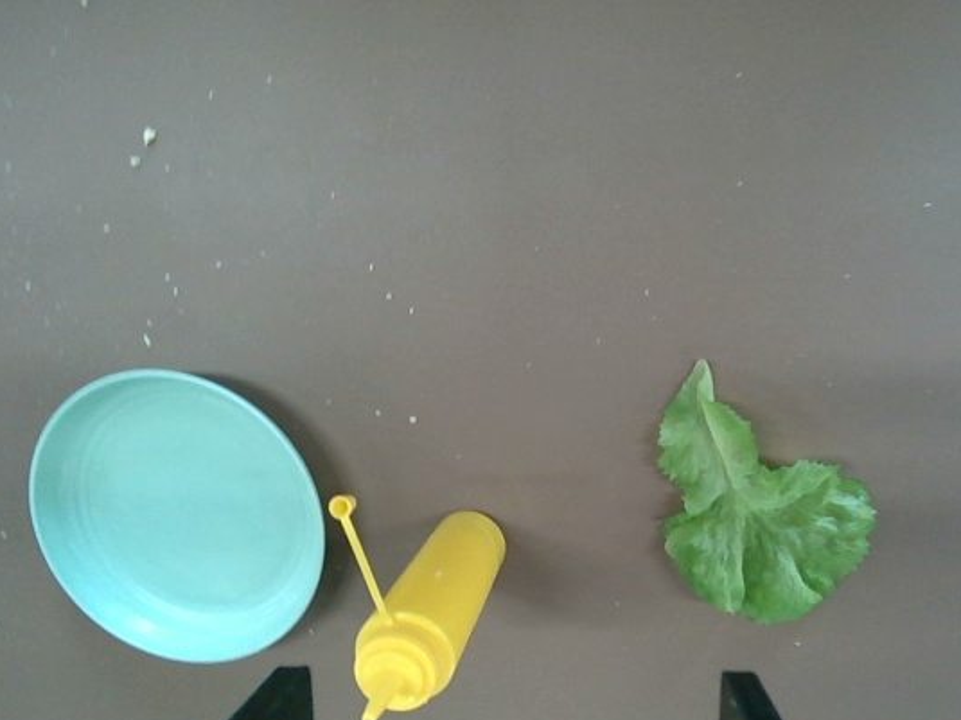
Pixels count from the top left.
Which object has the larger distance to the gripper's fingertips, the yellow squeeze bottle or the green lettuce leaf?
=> green lettuce leaf
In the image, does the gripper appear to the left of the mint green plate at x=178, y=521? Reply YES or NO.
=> NO
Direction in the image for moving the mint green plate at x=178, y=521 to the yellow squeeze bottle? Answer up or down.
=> down
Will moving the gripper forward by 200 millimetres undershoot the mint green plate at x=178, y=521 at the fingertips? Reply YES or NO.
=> YES
